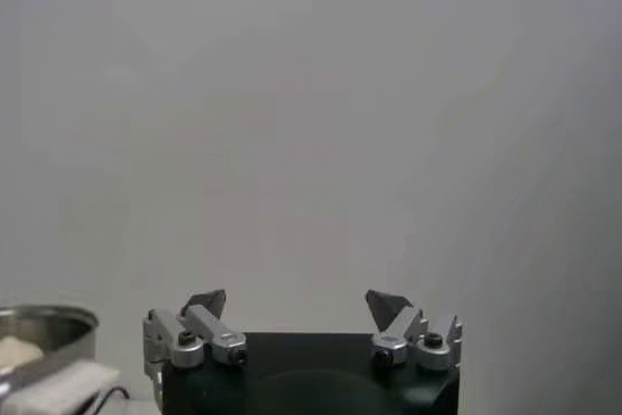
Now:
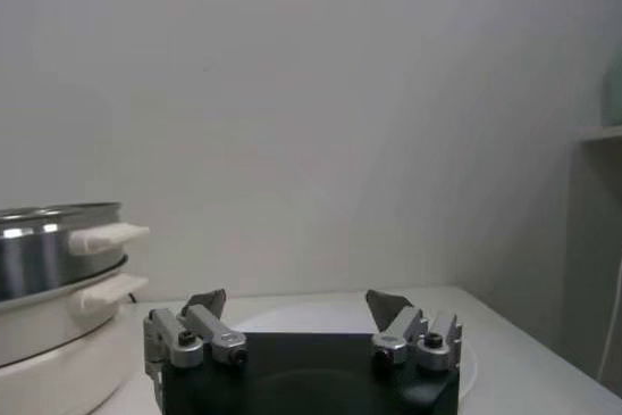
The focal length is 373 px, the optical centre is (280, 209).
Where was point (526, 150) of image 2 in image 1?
[605, 258]
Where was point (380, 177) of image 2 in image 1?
[419, 279]
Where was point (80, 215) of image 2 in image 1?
[27, 368]
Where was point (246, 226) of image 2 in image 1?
[259, 323]
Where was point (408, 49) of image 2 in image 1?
[456, 133]
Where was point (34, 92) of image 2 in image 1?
[49, 161]
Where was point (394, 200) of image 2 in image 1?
[435, 307]
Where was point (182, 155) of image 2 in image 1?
[193, 237]
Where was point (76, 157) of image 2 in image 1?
[84, 231]
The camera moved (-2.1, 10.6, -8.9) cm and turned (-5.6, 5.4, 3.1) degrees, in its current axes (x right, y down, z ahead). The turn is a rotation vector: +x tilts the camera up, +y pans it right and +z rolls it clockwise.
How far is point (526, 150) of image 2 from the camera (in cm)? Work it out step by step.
Same point in image 1: (605, 258)
Lens distortion: small
Corrected for the turn = (605, 258) rotated by (5.6, -5.4, -3.1) degrees = (547, 204)
Parallax in y = 204 − 150 = 54 px
Pixels from centre = 204 − 209 = -5 px
Depth = (focal length × move down − pixels from centre × move ahead) / parallax = (373 × 10.6 − (-5) × (-8.9)) / 54 = (3953.8 − 44.5) / 54 = 3909.3 / 54 = 72.4 cm
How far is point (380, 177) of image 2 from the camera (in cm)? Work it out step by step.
Same point in image 1: (419, 279)
Lens distortion: small
Corrected for the turn = (419, 279) rotated by (5.6, -5.4, -3.1) degrees = (381, 234)
Parallax in y = 234 − 177 = 57 px
Pixels from centre = 234 − 209 = 25 px
Depth = (focal length × move down − pixels from centre × move ahead) / parallax = (373 × 10.6 − 25 × (-8.9)) / 57 = (3953.8 − (-222.5)) / 57 = 4176.3 / 57 = 73.3 cm
